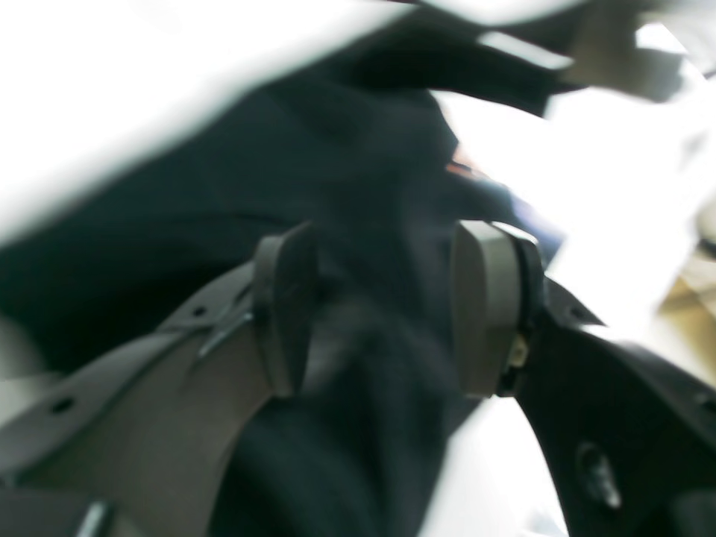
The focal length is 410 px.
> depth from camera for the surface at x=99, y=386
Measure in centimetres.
6.2 cm
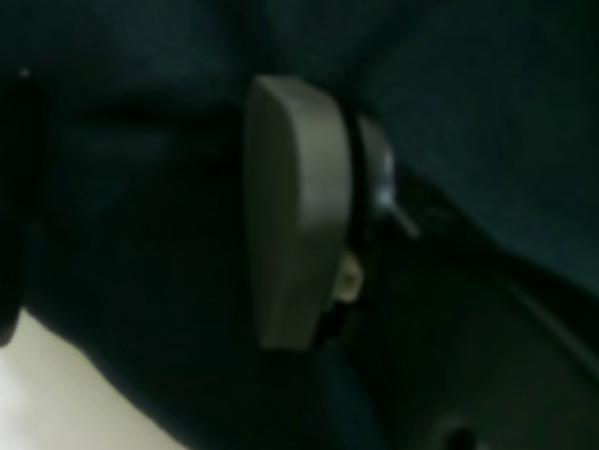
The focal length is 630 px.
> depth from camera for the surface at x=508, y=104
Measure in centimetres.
13.7 cm
